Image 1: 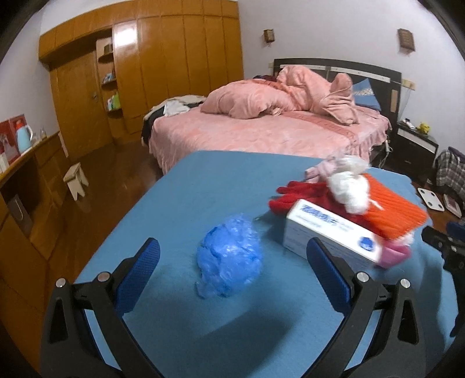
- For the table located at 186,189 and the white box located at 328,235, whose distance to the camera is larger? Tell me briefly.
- the table
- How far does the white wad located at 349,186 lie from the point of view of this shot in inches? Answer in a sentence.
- Its depth is about 6.0 inches.
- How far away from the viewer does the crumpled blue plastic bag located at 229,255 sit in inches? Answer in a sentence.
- It's 6.2 inches away.
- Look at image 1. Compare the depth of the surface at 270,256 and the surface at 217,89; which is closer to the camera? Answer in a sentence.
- The surface at 270,256 sits closer.
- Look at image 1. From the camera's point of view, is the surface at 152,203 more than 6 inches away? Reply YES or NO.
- YES.
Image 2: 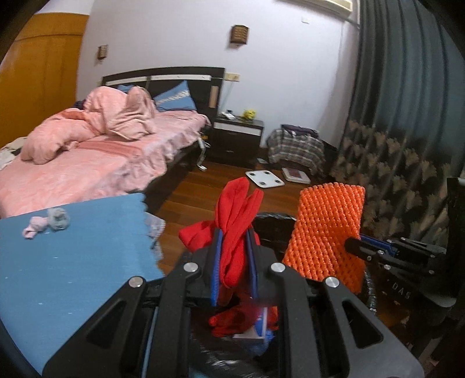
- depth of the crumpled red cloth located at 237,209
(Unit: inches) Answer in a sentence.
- It's 5.1 inches away.
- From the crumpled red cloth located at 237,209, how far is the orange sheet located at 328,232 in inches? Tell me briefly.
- Close to 4.8 inches.
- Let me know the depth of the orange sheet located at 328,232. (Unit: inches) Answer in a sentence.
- It's about 7.1 inches away.
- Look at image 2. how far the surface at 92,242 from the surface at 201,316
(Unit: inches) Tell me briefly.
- Approximately 9.3 inches.
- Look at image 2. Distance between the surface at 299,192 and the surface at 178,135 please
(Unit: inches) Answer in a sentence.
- That's roughly 45.2 inches.
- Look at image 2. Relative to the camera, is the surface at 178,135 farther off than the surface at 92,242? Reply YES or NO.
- YES.
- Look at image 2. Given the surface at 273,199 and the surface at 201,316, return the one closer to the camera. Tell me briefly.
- The surface at 201,316, by the look of it.
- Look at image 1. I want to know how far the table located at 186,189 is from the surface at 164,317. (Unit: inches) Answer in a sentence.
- The distance is about 8.9 inches.
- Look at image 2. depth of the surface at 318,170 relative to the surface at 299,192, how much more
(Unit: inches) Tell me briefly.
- Around 10.0 inches deeper.
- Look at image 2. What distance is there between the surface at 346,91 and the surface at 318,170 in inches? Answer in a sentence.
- The distance is about 42.1 inches.
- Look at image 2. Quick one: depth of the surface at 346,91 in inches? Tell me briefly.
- Depth: 61.8 inches.
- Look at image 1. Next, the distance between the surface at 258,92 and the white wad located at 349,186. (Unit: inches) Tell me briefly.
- Straight line: 33.8 inches.
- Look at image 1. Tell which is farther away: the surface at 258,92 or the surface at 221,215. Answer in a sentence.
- The surface at 258,92 is further away.
